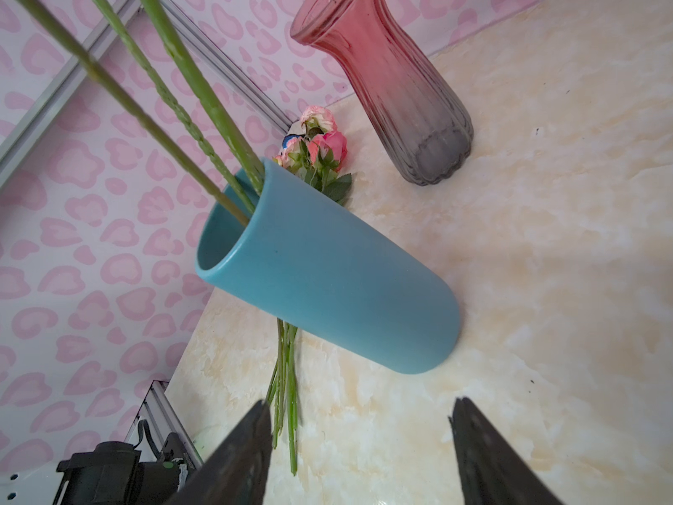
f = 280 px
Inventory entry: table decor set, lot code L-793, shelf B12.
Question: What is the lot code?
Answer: L-793

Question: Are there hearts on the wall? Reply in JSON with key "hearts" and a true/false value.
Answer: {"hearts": true}

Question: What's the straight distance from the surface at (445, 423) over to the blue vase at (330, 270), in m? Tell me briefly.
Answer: Roughly 0.177 meters in a straight line.

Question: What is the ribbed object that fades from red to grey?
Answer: A vase

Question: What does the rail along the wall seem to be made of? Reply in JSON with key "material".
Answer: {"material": "metal"}

